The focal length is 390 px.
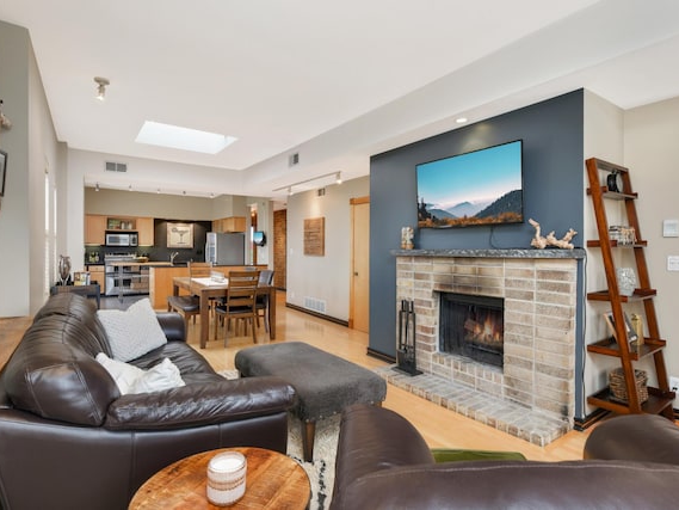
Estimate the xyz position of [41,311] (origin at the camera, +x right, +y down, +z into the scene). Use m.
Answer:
(-1.77, 0.33, 2.34)

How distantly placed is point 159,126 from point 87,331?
153 inches

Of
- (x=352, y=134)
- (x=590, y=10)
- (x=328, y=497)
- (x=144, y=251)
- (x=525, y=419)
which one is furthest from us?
(x=144, y=251)

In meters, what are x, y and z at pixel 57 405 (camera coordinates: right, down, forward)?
(-0.96, 0.51, 1.34)

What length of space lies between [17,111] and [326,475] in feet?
9.75

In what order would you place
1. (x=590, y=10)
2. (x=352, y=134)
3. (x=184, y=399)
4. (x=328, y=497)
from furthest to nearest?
(x=352, y=134) > (x=590, y=10) > (x=328, y=497) > (x=184, y=399)

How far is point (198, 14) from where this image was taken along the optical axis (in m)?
2.38

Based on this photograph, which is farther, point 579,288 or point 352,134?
point 352,134

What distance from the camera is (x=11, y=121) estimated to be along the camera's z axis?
100 inches

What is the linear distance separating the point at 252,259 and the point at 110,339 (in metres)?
6.52

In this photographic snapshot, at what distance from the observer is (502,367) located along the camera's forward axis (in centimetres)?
316

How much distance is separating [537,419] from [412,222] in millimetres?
2077

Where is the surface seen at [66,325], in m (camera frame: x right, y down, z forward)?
(-1.43, 0.37, 2.06)

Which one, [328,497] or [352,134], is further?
[352,134]

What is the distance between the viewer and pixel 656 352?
112 inches

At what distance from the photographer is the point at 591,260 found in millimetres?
2700

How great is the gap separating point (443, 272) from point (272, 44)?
7.62 feet

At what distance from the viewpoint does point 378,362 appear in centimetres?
427

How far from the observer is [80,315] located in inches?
95.1

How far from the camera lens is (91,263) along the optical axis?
373 inches

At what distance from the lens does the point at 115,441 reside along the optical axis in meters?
1.43

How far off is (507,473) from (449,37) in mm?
2712
